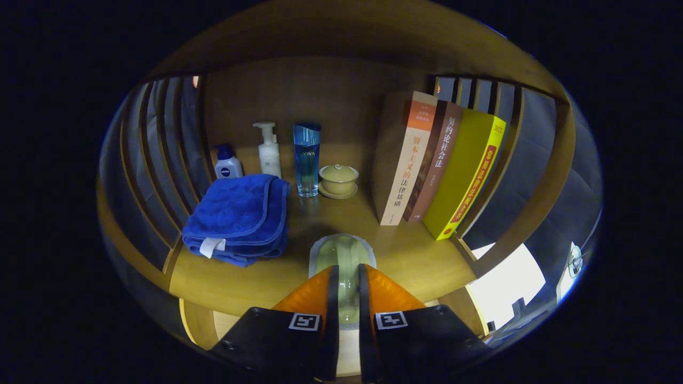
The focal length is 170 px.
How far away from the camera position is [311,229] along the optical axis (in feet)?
1.013

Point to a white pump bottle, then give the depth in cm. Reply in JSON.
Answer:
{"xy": [269, 152], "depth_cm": 32.4}

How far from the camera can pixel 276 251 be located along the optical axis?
241mm

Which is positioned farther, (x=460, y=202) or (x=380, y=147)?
(x=380, y=147)

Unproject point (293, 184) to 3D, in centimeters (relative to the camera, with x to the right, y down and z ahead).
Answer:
(-13.1, -4.2, 41.6)

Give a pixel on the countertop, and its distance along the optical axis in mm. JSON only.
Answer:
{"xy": [405, 256], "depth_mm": 271}

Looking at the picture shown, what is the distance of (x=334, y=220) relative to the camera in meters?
0.335

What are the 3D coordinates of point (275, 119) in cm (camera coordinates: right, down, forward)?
(-15.1, -19.2, 31.1)

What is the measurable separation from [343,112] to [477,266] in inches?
17.21

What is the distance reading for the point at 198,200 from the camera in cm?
28.4

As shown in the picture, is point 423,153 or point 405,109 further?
point 423,153

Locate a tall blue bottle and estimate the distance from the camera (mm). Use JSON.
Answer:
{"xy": [307, 160], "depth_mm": 333}

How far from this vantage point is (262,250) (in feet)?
0.712

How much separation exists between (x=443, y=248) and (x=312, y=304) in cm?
29.4

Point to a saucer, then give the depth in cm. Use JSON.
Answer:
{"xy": [338, 196], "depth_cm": 38.3}

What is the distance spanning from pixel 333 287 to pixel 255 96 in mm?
395

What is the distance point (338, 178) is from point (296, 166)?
0.092m

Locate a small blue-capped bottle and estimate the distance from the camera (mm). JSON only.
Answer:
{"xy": [228, 162], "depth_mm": 313}

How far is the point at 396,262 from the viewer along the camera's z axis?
0.850ft

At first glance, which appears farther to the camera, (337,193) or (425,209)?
(337,193)

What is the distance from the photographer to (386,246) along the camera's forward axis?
0.944 ft

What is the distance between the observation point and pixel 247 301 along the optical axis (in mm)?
171
